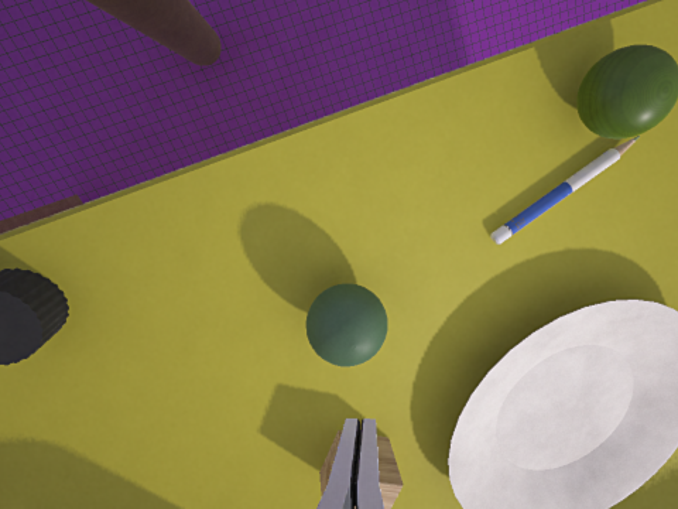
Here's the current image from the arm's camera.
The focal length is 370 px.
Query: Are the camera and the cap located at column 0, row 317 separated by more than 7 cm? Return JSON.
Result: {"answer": true}
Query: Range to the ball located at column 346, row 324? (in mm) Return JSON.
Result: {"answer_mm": 161}
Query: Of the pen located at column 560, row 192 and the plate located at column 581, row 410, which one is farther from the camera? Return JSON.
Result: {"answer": "plate"}
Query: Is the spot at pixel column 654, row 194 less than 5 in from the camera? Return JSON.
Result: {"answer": false}
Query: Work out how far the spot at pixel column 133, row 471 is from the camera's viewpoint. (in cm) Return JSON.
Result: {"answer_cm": 21.9}
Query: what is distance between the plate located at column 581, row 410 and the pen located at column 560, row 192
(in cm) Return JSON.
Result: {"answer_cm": 16.6}
